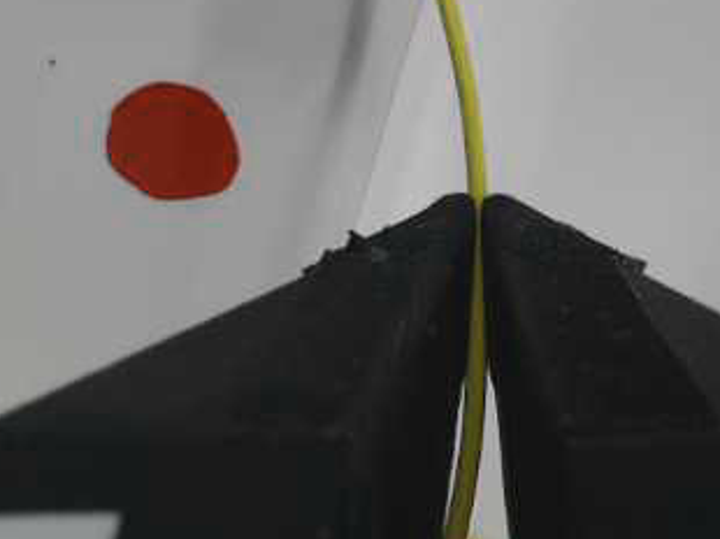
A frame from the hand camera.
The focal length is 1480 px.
> Guess how far point x=684, y=177 is from the lens. Report lengths in m. Roughly is fine.
0.21 m
> Give me the direct distance from point x=607, y=500 to point x=419, y=33. Report lengths in m. Roughly is fine.
0.14 m
> Which is at less depth: point x=238, y=254 or point x=242, y=368?
Point x=242, y=368
> How far does point x=618, y=396 lie from the point of view of this shot in m? Roughly is fine.
0.09 m
> Please tell me the depth of point x=607, y=500 as seen from the camera. Report lengths in m. Roughly is fine.
0.07 m
> Measure how far point x=565, y=386 and point x=684, y=177 are from each other. Report lengths in m. Roughly is fine.
0.13 m
